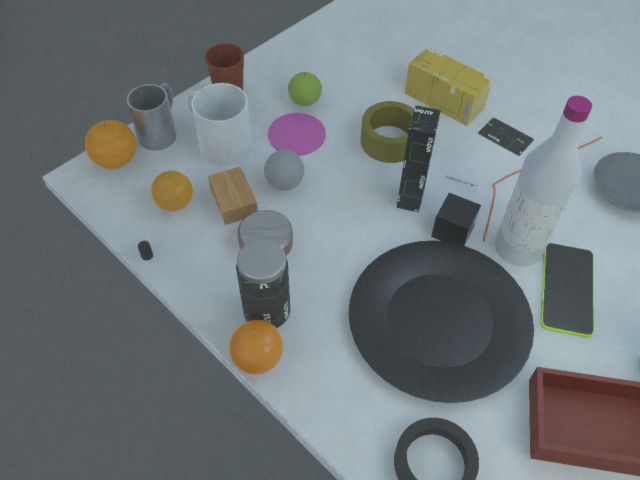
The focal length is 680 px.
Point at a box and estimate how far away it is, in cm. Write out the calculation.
Location: (447, 85)
Edges: (408, 66), (485, 105)
Size in pixels = √((485 − 408)² + (105 − 66)²) = 86 px
True size ≈ 15.7 cm
Depth = focal length × true size ÷ size in pixels = 680 × 15.7 ÷ 86 = 124.1 cm
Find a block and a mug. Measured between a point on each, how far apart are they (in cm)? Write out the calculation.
Block: at (232, 195), depth ≈ 108.2 cm
Mug: at (153, 122), depth ≈ 112.9 cm
Offset in the image plane ≈ 18.6 cm
Depth offset = 112.9 − 108.2 = 4.7 cm
Total distance = √(offset in the image plane² + depth offset²) = √(18.6² + 4.7²) = 19.2 cm
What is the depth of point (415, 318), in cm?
98.7
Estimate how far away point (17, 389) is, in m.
1.621
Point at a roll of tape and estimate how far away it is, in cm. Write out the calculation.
Location: (382, 119)
Edges: (378, 160), (390, 101)
Size in pixels = √((390 − 378)² + (160 − 101)²) = 60 px
True size ≈ 11.0 cm
Depth = focal length × true size ÷ size in pixels = 680 × 11.0 ÷ 60 = 124.7 cm
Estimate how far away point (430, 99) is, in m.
1.238
